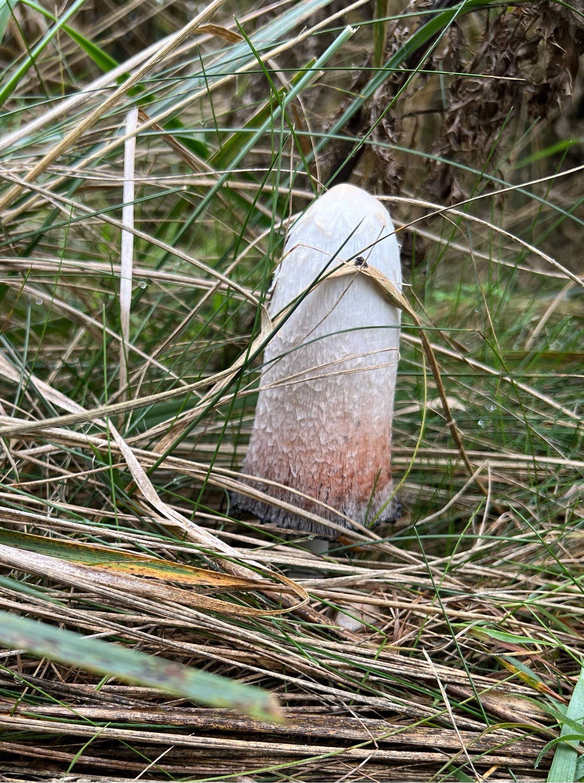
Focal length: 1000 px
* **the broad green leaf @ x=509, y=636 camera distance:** 32 centimeters.
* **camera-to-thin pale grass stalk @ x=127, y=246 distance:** 37 centimeters.
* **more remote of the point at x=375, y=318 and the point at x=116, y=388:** The point at x=116, y=388.
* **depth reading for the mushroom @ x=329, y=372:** 34 centimeters.
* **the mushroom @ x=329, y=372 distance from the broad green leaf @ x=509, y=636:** 11 centimeters.
